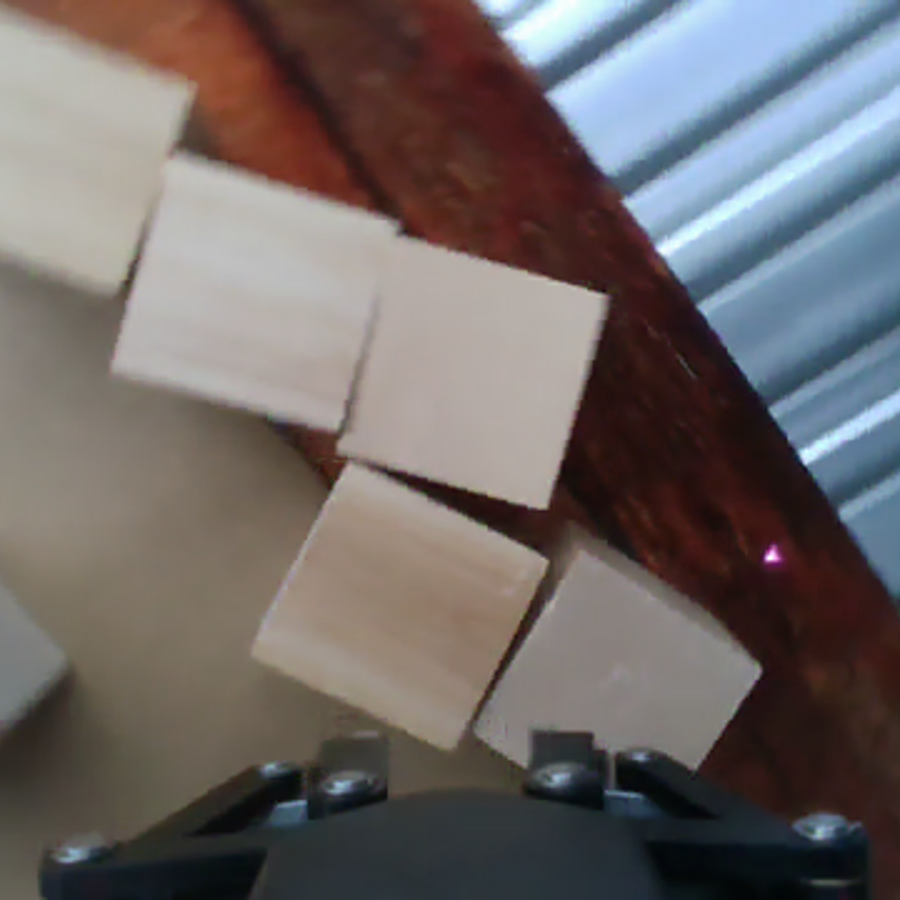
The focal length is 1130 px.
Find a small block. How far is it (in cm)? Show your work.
Pixel: (398, 611)
Endpoints: (300, 558), (501, 659)
Size in pixels = sqrt((501 - 300)^2 + (659 - 558)^2) = 225 px
Real size ≈ 5.9 cm
Distance = focal length * real size / size in pixels = 1130 * 5.9 / 225 = 29.6 cm
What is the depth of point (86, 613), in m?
0.355
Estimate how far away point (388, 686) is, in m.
0.296
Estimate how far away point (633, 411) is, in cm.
36.0
